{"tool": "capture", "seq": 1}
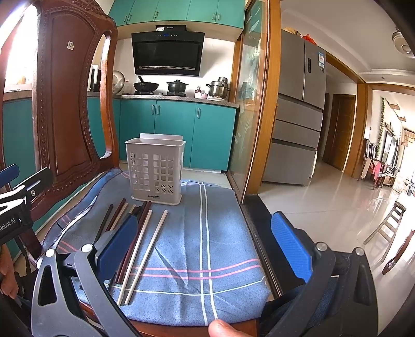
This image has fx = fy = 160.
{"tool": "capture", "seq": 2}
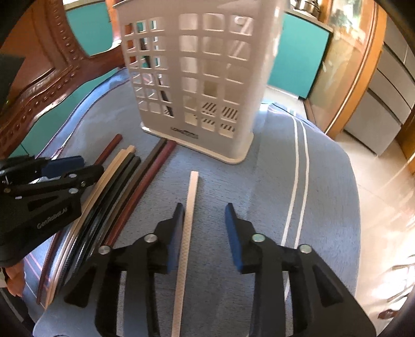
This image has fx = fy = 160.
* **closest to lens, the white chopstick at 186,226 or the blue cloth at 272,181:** The white chopstick.
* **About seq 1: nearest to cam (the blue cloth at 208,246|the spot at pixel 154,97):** The blue cloth at 208,246.
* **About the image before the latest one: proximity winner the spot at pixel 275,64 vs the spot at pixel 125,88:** The spot at pixel 275,64.
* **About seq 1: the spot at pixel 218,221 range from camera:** 0.3 m.
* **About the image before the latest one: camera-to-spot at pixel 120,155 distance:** 1.7 m.
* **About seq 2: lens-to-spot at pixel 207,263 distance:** 0.1 m.
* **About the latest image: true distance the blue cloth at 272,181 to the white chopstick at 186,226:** 0.1 m.
